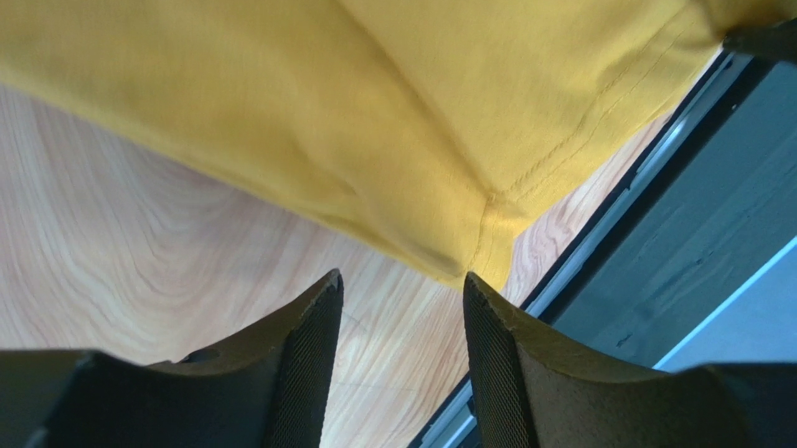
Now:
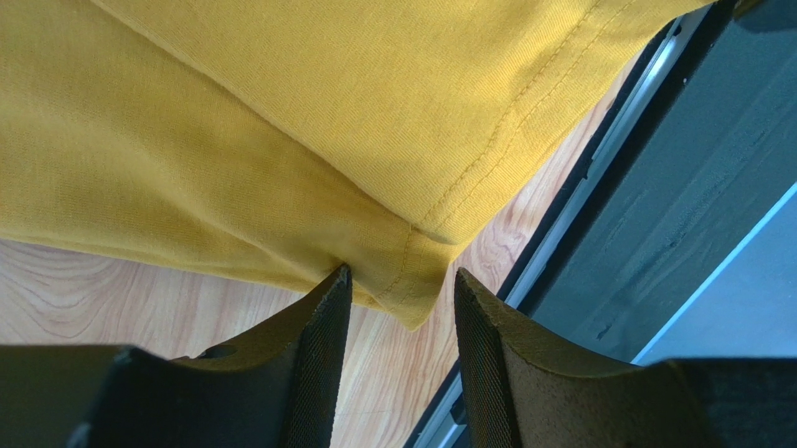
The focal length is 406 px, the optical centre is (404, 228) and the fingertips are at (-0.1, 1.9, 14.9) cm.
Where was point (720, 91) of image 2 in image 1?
[762, 122]
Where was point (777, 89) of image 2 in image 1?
out of view
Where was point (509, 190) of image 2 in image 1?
[586, 174]
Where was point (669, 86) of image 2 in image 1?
[718, 111]
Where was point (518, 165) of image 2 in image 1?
[598, 151]
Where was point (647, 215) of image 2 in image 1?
[680, 230]
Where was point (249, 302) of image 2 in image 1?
[328, 253]
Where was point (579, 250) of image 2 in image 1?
[615, 254]
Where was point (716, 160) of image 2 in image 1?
[749, 186]
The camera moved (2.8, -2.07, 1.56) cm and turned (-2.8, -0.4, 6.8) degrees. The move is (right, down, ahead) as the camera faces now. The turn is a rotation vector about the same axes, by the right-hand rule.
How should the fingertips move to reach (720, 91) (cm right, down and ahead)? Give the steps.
Same point in image 1: (762, 122)
Lens distortion: small
Corrected for the turn = (762, 122) rotated by (2.8, 0.4, -6.8) degrees = (757, 57)
Parallax in x = 757 - 720 = 37 px
Pixels from centre = 757 - 404 = 353 px
Depth = (focal length * move right - pixels from centre * move ahead) / parallax = (406 * 2.8 - 353 * 1.56) / 37 = (1136.8 - 550.68) / 37 = 586.12 / 37 = 15.8 cm
Right of the camera ≈ 12.5 cm
Down from the camera ≈ -5.4 cm
Offset = (right, down, depth) - fingertips = (12.5, -5.4, 15.8) - (-0.1, 1.9, 14.9) = (12.6, -7.3, 0.9) cm
Between the fingers? no
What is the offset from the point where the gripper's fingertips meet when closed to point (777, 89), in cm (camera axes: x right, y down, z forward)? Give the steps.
Same point in image 1: out of view, so can't triangulate
Depth by eye ≈ 16.8 cm
Right of the camera ≈ 15.7 cm
Down from the camera ≈ -5.8 cm
Offset = (right, down, depth) - fingertips = (15.7, -5.8, 16.8) - (-0.1, 1.9, 14.9) = (15.8, -7.7, 1.9) cm
Between the fingers? no
